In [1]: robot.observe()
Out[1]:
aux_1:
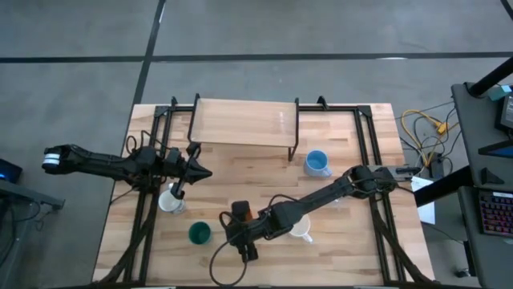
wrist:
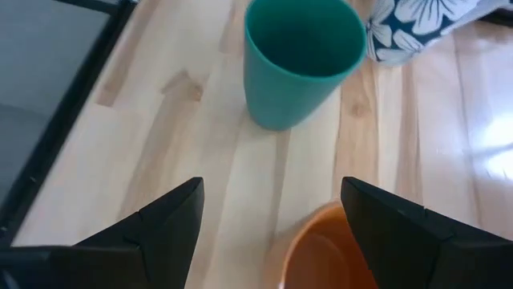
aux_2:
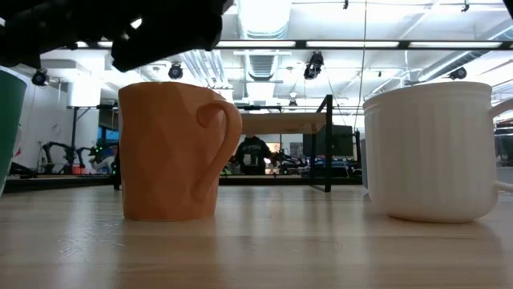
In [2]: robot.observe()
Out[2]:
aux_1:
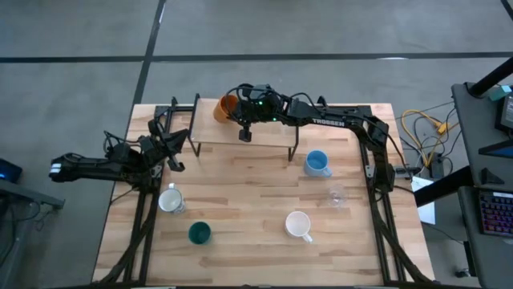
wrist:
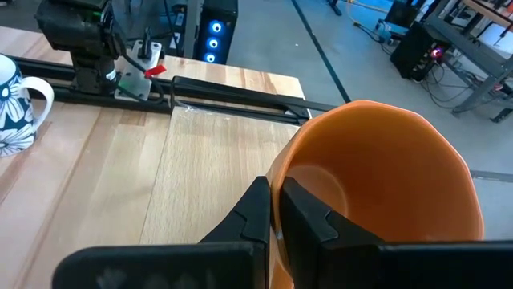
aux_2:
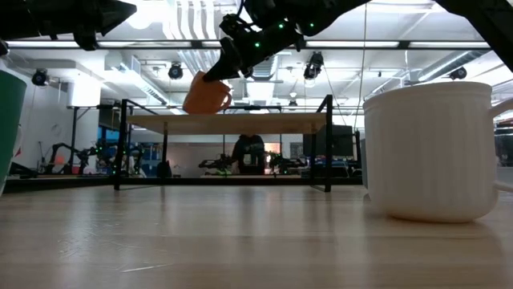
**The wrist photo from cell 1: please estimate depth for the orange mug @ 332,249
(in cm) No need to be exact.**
21 cm.

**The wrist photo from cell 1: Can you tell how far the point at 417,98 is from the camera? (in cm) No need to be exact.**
28 cm.

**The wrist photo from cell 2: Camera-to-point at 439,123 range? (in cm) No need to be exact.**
250 cm.

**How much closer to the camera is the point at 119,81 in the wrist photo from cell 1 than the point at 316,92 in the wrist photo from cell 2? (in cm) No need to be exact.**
208 cm.

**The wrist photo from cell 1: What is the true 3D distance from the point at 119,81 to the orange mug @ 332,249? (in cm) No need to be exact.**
24 cm.

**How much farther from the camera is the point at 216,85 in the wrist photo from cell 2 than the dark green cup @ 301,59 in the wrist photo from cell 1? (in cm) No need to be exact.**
30 cm.

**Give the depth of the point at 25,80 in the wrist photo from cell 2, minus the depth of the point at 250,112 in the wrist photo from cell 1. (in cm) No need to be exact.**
6 cm.

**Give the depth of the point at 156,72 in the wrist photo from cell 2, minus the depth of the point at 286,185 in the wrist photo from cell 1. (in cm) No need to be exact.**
21 cm.

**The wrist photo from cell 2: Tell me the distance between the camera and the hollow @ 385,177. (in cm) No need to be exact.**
14 cm.

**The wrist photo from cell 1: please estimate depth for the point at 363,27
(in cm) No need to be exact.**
16 cm.

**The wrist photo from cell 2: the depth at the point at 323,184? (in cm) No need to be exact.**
15 cm.

